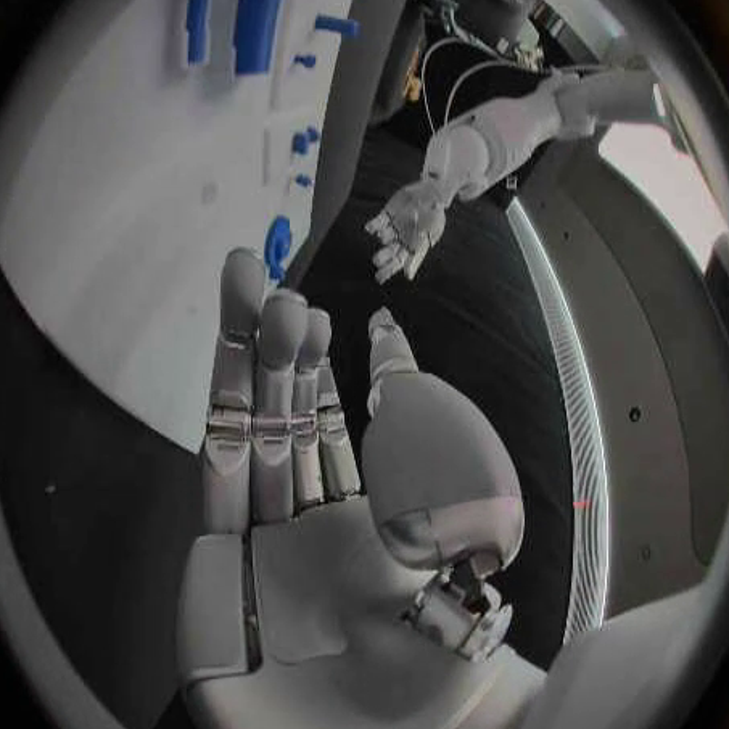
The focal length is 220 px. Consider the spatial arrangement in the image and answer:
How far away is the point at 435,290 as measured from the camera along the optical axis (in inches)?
47.06

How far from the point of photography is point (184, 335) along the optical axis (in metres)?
0.150

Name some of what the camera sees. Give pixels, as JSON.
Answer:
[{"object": "task board", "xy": [127, 261]}]

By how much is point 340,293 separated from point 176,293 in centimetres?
90.1

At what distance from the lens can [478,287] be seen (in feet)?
4.497

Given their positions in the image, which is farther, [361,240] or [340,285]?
[361,240]

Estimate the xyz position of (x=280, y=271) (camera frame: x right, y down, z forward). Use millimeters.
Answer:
(-125, -113, 300)

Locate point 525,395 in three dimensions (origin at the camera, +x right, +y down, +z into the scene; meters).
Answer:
(0.992, 0.144, 1.110)

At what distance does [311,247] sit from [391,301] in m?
0.603

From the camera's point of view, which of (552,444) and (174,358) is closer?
(174,358)

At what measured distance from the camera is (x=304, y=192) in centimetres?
31.3

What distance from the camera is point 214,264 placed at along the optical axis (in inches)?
6.56

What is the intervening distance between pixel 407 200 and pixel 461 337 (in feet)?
2.975

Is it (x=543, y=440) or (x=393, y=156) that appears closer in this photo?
(x=543, y=440)

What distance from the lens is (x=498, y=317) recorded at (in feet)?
4.272

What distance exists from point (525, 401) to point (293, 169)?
4.660ft

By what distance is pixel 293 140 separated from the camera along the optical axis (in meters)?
0.205

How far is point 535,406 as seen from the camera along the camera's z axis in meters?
1.109
